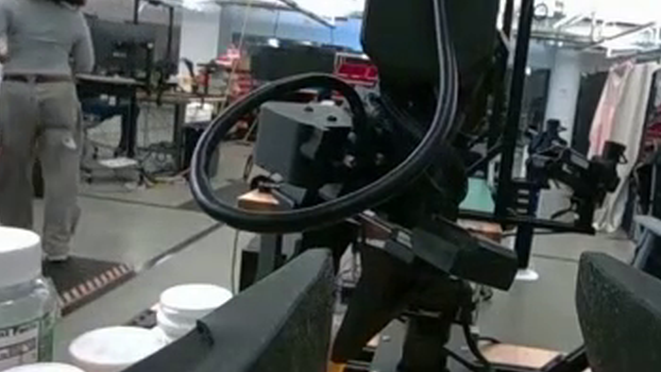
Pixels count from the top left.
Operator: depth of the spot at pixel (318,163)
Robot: About 31.9 cm
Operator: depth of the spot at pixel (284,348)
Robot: About 7.7 cm
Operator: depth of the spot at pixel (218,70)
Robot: About 561.3 cm
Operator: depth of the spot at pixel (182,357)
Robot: About 6.9 cm
